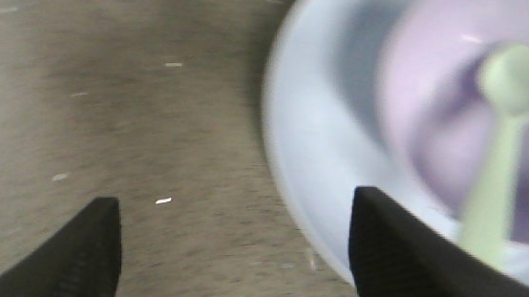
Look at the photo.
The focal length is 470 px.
Q: Someone directly in front of the camera, looking back at it, wants to face the spoon at (512, 76). Should they turn right or left?
A: Left
Q: If the gripper moved right, as seen from its wrist camera, would that carry it toward the spoon at (512, 76)?
A: Yes
